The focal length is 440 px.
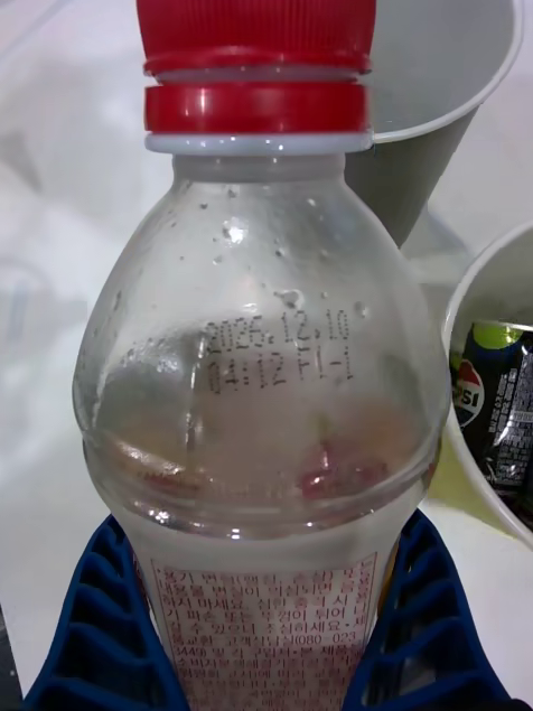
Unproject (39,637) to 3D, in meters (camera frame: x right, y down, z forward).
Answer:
(-0.215, 0.268, 0.409)

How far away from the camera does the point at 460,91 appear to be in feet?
1.044

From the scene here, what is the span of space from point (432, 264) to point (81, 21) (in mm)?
629

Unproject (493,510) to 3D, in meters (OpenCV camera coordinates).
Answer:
(0.106, 0.072, 0.204)

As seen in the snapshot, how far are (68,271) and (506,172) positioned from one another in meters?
0.526

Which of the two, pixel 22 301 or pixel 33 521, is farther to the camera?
pixel 22 301

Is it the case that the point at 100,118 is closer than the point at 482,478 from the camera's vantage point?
No

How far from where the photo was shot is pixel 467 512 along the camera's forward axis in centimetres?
40.0

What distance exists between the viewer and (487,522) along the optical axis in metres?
0.395

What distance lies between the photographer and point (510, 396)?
0.261 meters

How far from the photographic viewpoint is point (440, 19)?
12.46 inches

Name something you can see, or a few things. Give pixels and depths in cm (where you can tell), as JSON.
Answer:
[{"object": "dark can", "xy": [497, 410], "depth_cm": 26.4}, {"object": "bottle", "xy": [262, 389]}, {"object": "green bin", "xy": [479, 288], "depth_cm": 25.4}]

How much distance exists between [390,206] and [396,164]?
6.5 centimetres

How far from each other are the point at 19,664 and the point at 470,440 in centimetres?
44.6

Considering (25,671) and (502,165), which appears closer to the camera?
(25,671)

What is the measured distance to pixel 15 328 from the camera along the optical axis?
1.671 feet

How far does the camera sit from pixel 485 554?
1.296 feet

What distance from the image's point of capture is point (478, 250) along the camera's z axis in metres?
0.481
